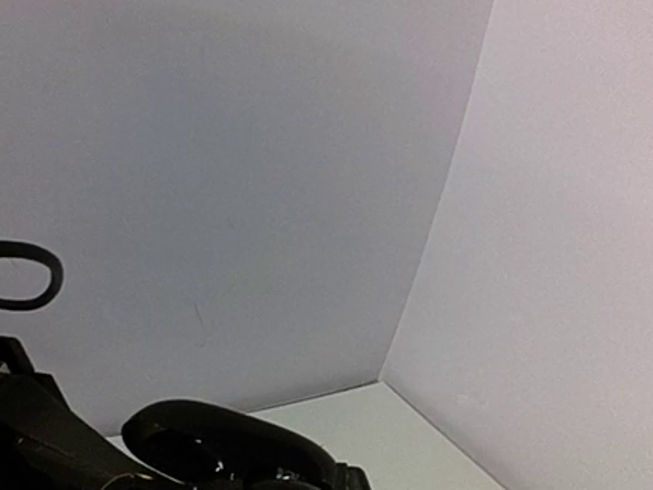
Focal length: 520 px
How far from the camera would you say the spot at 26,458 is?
12.1 cm
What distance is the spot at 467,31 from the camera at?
65.2 cm
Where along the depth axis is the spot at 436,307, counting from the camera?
76.6 cm
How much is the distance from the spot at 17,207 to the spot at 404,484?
54.5 cm
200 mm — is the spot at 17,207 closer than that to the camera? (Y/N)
N
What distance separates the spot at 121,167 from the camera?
45.3 cm
